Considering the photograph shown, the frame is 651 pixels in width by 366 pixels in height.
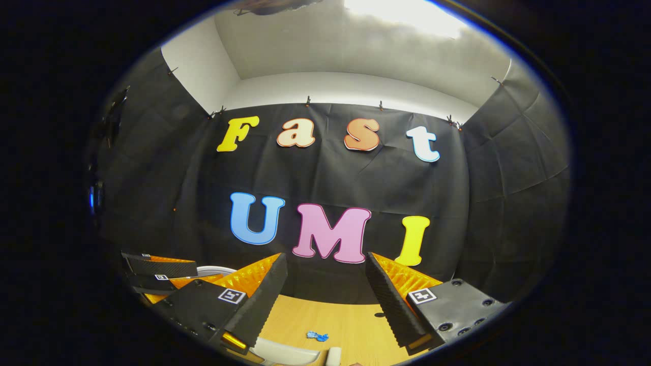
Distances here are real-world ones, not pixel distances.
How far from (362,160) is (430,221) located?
63.7 cm

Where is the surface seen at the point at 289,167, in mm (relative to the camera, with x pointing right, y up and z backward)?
(-256, 152, -1092)

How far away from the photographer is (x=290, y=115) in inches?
51.48

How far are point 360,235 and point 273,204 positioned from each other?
0.580m

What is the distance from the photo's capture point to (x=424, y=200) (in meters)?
0.904

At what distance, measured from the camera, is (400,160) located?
1013 millimetres

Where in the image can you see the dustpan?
[279,350]

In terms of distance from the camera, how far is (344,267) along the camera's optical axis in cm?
83.6

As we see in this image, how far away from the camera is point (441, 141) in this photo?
1055mm

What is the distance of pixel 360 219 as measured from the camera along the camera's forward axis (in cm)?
91.0

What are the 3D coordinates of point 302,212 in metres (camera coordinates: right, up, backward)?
(-0.142, -0.177, -0.968)

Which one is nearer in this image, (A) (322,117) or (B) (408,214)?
(B) (408,214)

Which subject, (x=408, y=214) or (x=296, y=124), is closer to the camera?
(x=408, y=214)

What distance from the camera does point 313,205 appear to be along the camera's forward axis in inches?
38.44

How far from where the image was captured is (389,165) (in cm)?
100.9

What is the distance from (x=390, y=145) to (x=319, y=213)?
72.9cm

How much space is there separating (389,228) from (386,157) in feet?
1.721
